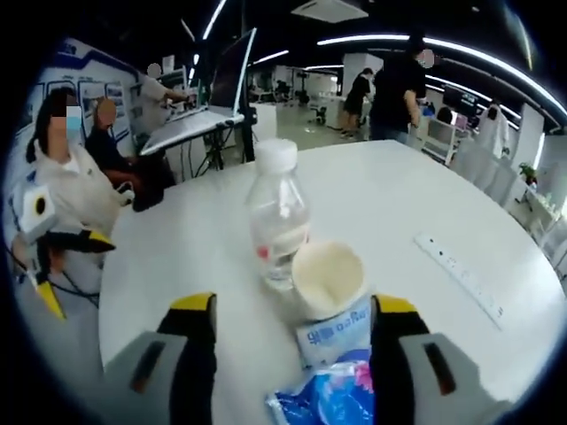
Pixel (216, 257) or pixel (281, 211), which one's closer?
=> Pixel (281, 211) is in front.
camera to pixel (158, 256) longer than camera to pixel (295, 65)?
=> no
Quick one: pixel (198, 237) or pixel (339, 141), which is farther out from the camera?
=> Probably pixel (339, 141).
What's the range from the camera to pixel (423, 315)? (Unit: cm) Round it.
=> Depth: 18 cm.
What's the length of the vector from pixel (198, 237) to pixel (216, 257)? (Unit: cm) Round it.
=> They're about 6 cm apart.
Determine the distance from pixel (339, 141) to pixel (281, 211). (Unit: cm) Round it.
=> 335 cm
